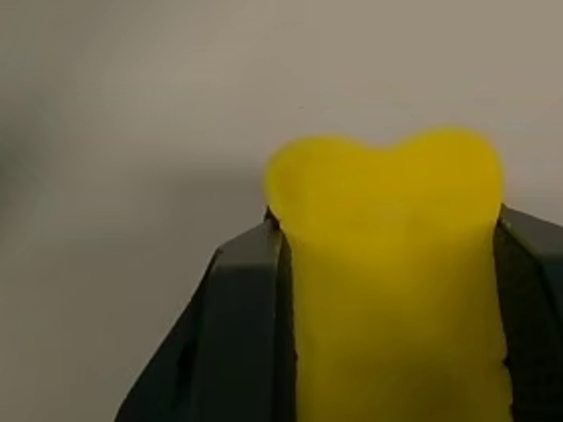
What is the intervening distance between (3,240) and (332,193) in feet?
0.15

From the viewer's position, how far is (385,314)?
0.09 meters

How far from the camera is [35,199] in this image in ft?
0.36

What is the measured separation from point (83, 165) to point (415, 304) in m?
0.05

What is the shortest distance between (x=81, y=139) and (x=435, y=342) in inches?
2.27

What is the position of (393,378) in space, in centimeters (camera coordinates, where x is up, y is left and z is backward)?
(-1.8, -1.2, -8.6)

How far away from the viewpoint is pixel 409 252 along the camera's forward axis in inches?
3.60

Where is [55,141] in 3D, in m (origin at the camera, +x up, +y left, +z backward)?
(0.010, 0.032, -0.112)

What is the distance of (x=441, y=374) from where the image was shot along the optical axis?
0.09 m

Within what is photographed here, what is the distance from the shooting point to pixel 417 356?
0.285ft

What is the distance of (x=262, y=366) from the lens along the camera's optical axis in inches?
2.71

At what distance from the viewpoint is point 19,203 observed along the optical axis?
109mm

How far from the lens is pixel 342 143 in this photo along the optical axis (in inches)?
3.96

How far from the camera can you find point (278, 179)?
9.6cm

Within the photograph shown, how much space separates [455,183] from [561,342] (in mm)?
29

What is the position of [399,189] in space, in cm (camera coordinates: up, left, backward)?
(0.3, -1.4, -9.5)
